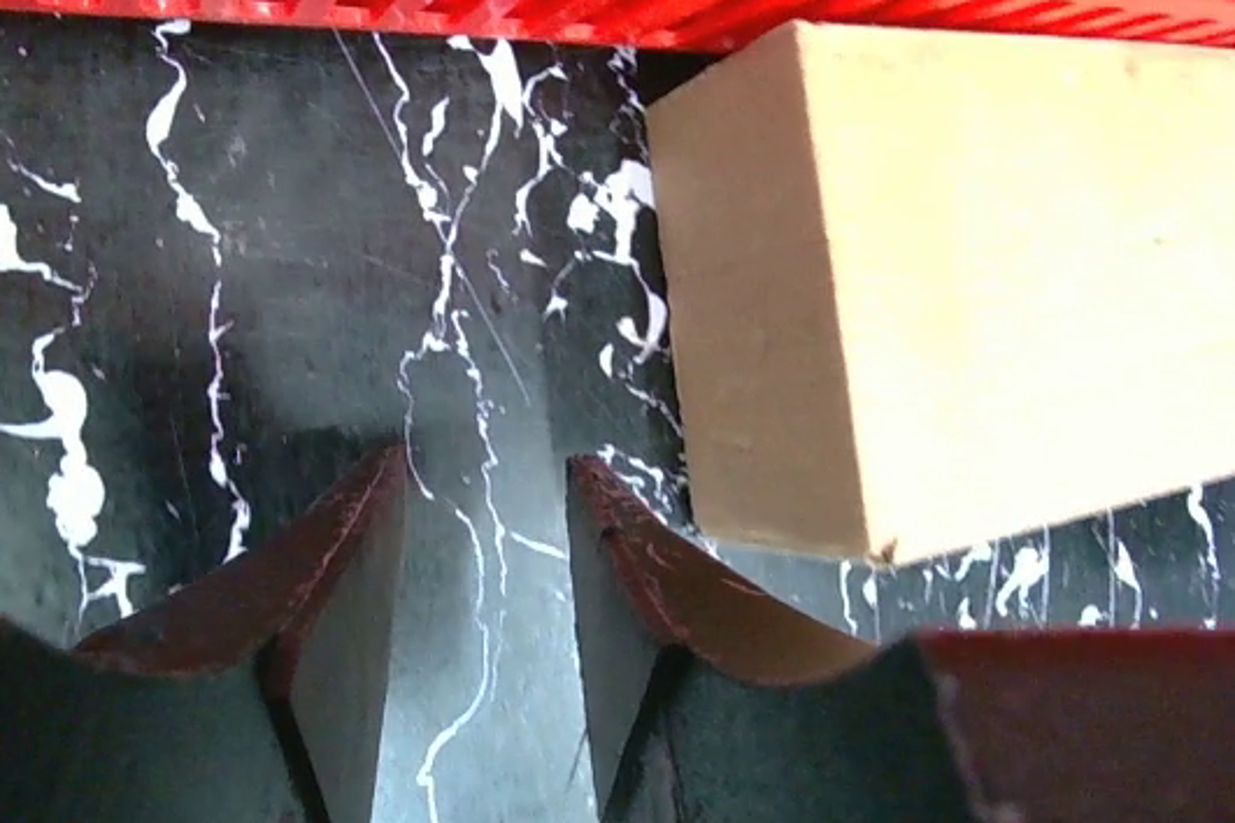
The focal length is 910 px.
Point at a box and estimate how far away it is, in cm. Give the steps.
Position in the image: (947, 247)
Opposite edges: (941, 33), (941, 552)
Apparent span = 552 - 33 = 519 px
Physical span ≈ 9.3 cm
Distance from the camera = focal length * physical span / apparent span = 910 * 9.3 / 519 = 16.3 cm
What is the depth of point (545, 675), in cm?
18.2
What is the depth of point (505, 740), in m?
0.178
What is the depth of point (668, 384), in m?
0.196
